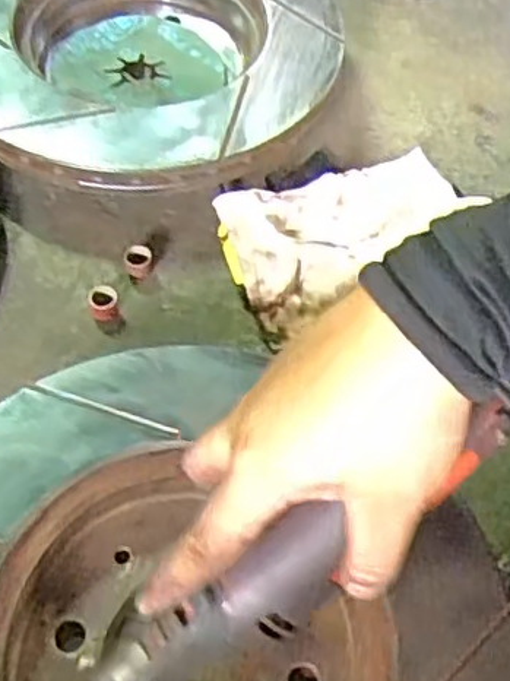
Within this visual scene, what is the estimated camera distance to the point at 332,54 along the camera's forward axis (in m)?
0.51

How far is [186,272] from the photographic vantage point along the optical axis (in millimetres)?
483

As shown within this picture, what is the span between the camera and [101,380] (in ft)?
1.29

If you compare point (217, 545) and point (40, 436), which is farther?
point (40, 436)

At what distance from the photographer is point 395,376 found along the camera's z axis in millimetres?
278

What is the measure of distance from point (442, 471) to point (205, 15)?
41.4 centimetres

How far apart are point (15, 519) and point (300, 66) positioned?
0.31 m

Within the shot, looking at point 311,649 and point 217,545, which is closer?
point 217,545

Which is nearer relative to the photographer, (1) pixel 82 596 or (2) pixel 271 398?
(2) pixel 271 398

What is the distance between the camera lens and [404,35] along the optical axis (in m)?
0.60

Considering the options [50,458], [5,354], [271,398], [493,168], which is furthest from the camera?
[493,168]

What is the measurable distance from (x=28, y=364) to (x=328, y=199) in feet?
0.64

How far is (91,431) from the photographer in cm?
38.0

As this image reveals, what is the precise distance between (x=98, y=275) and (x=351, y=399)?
234mm

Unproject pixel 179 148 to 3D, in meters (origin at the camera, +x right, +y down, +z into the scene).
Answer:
(-0.042, -0.107, 0.470)

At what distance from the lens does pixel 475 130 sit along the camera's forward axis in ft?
1.83

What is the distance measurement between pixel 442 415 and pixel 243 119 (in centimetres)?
26.5

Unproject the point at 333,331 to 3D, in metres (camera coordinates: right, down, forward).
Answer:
(0.027, -0.003, 0.297)

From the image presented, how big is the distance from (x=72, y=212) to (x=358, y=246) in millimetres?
168

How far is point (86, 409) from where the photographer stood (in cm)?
38.5

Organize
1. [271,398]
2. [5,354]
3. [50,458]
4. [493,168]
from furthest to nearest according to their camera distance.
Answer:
[493,168] > [5,354] > [50,458] > [271,398]

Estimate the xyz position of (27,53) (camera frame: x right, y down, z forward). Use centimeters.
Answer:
(-14.2, -17.9, 52.2)

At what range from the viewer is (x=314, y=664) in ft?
1.23
